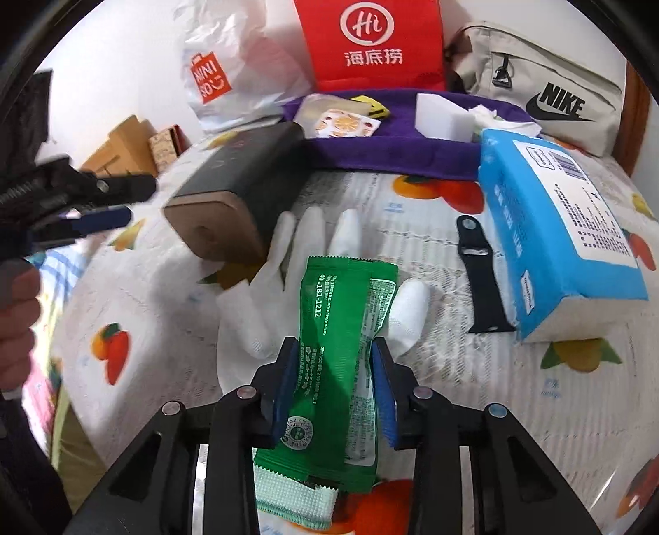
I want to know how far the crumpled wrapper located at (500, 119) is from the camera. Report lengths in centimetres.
20.1 cm
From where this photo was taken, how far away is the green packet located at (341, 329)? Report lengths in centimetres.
12.1 cm
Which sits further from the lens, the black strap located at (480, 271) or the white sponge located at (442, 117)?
the white sponge
